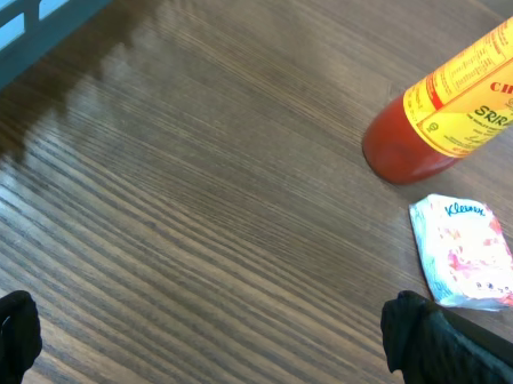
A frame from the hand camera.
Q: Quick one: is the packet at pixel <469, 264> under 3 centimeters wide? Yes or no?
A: No
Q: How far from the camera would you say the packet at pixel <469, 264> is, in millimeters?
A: About 236 millimeters
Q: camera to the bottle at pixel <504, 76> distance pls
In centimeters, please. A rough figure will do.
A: About 20 centimeters
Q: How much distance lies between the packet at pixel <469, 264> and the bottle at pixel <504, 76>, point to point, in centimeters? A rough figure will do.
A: About 12 centimeters
